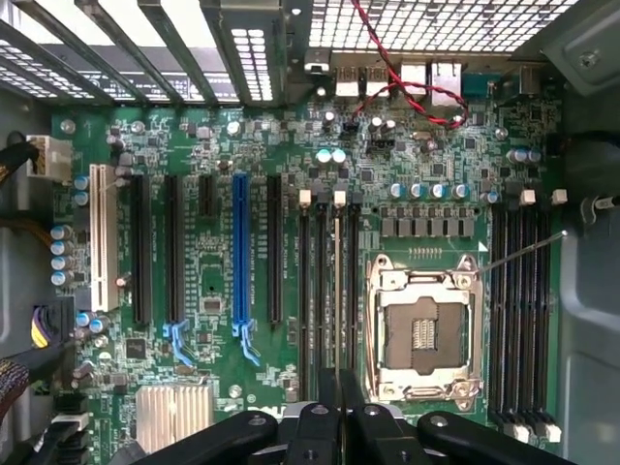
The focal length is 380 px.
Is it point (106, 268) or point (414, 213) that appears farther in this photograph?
point (414, 213)

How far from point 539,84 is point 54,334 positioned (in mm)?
313

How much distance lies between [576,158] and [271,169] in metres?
0.190

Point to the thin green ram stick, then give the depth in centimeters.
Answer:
(336, 290), 23.8 centimeters

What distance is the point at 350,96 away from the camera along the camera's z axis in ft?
0.740

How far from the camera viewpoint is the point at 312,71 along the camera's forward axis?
0.699 feet

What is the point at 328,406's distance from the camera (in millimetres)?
105

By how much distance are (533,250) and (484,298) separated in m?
0.043

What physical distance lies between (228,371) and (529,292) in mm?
199

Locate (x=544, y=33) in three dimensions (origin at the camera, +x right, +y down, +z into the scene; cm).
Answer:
(11.5, -9.9, 18.3)

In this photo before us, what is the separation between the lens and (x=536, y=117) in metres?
0.245

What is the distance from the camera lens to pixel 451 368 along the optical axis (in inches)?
9.60

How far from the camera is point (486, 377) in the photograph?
250 millimetres

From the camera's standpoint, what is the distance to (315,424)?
0.093m

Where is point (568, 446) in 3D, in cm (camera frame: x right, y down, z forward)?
(16.8, 13.6, 24.5)

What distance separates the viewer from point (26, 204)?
0.714 ft

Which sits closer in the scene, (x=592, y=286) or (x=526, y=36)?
(x=526, y=36)

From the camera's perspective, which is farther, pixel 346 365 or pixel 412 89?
pixel 346 365
